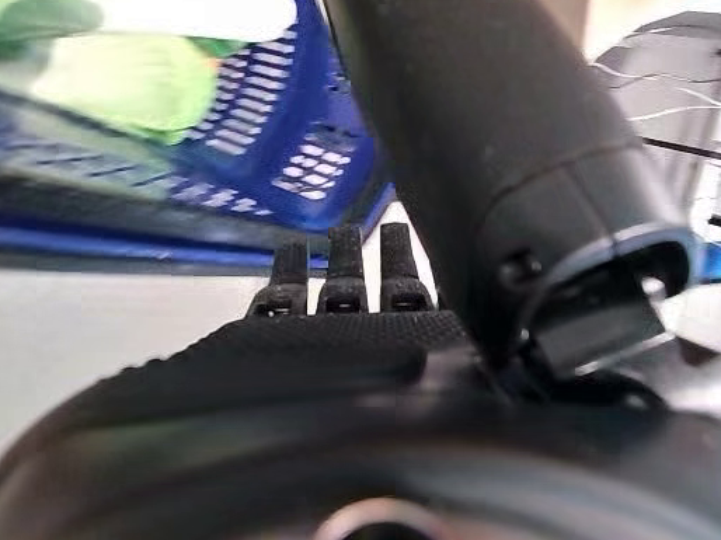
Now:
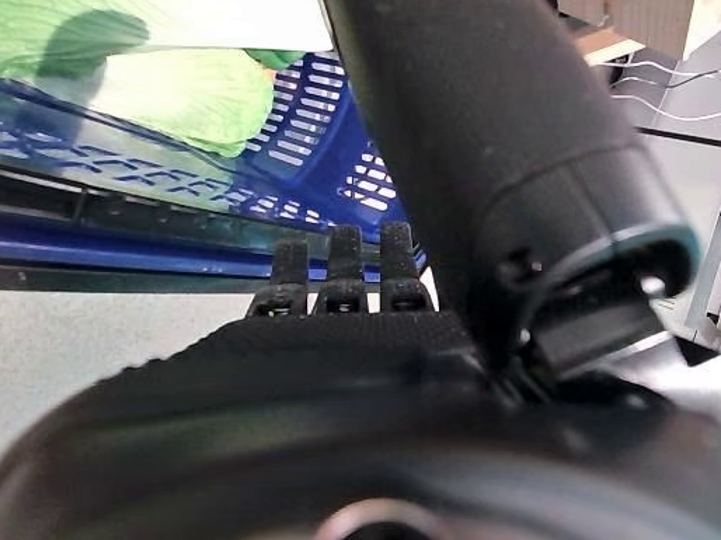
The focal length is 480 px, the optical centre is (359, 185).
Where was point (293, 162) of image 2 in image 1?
[233, 150]
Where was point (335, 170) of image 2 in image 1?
[275, 159]
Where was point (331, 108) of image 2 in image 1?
[273, 98]
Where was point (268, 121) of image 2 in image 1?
[210, 110]
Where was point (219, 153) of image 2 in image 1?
[158, 140]
